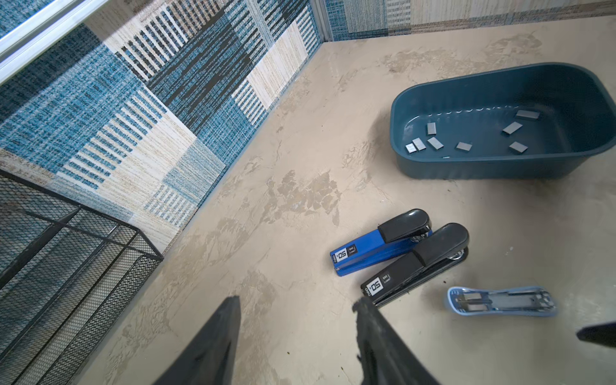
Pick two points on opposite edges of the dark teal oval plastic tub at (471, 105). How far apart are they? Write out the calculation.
Real size ≈ 16.6 cm
Opposite edges: (502, 69), (503, 177)
Apparent size = √((503 − 502)² + (177 − 69)²) = 108 px
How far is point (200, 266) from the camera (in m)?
0.463
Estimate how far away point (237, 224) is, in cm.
48.1
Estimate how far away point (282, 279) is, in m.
0.377
